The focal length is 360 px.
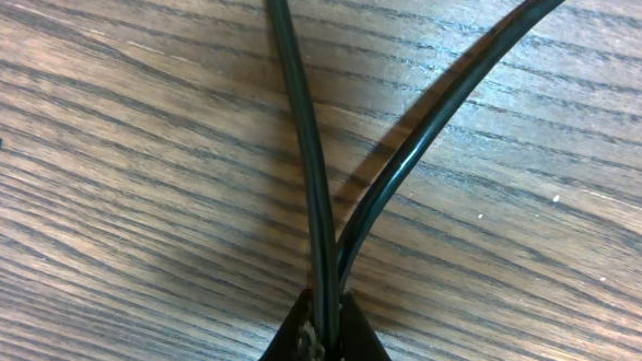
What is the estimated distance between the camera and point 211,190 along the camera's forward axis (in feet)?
0.307

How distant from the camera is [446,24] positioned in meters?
0.084

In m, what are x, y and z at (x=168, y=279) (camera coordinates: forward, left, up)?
(0.098, 0.042, -0.027)

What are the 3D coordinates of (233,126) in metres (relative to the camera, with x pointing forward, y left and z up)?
(0.091, 0.022, 0.014)

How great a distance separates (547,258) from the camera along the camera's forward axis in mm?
91

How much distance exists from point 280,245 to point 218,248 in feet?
0.055

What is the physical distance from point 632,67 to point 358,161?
0.231 ft

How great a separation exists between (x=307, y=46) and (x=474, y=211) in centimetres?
5.9

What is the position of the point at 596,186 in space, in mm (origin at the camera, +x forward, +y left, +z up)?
(88, -71, -2)

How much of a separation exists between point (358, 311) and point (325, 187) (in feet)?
0.100

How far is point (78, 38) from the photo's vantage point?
0.293ft

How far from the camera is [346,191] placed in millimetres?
91

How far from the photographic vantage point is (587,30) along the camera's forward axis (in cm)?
8.3

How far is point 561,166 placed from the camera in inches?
3.45

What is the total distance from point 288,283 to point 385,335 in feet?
0.100

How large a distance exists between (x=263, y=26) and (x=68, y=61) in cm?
5.0

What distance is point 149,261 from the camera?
9.7 centimetres

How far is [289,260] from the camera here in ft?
0.312
